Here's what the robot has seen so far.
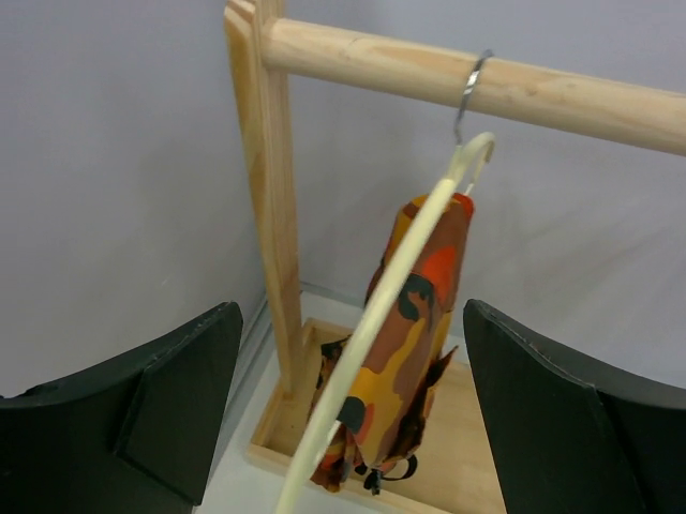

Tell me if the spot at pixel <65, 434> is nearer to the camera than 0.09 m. yes
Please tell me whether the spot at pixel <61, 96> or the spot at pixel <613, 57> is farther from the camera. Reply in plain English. Of the spot at pixel <61, 96> and the spot at pixel <613, 57>, the one farther from the camera is the spot at pixel <613, 57>.
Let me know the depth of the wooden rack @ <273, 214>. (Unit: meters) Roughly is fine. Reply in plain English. The depth of the wooden rack @ <273, 214> is 0.34 m.
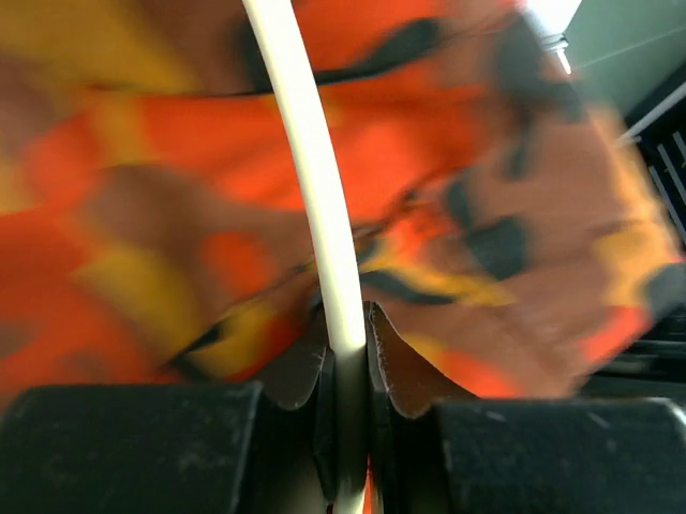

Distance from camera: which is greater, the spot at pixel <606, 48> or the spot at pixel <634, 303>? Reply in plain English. Depth comparison of the spot at pixel <606, 48> and the spot at pixel <634, 303>: the farther is the spot at pixel <606, 48>.
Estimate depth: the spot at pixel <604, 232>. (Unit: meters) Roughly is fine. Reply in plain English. Looking through the camera, the spot at pixel <604, 232> is about 0.18 m away.
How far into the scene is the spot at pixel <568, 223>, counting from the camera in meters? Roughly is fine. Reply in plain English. The spot at pixel <568, 223> has a depth from the camera of 0.18 m.
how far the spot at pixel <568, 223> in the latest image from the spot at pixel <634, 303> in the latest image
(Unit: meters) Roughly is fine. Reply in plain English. The distance separating the spot at pixel <568, 223> in the latest image and the spot at pixel <634, 303> in the latest image is roughly 0.05 m.
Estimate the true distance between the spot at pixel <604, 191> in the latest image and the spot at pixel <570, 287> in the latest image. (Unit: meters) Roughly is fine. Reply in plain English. Between the spot at pixel <604, 191> in the latest image and the spot at pixel <570, 287> in the latest image, the distance is 0.04 m.
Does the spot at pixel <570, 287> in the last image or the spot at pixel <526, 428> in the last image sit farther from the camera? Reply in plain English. Of the spot at pixel <570, 287> in the last image and the spot at pixel <526, 428> in the last image, the more remote from the camera is the spot at pixel <570, 287> in the last image.
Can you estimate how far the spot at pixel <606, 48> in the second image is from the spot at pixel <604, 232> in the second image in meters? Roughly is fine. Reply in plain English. Taking depth into account, the spot at pixel <604, 232> in the second image and the spot at pixel <606, 48> in the second image are 1.72 m apart.
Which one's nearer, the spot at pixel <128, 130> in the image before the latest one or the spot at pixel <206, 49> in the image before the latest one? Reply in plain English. Weighing the spot at pixel <128, 130> in the image before the latest one against the spot at pixel <206, 49> in the image before the latest one for camera distance, the nearer is the spot at pixel <128, 130> in the image before the latest one.
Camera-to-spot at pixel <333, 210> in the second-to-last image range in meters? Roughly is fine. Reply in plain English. The z-distance from the camera to the spot at pixel <333, 210> in the second-to-last image is 0.69 m.
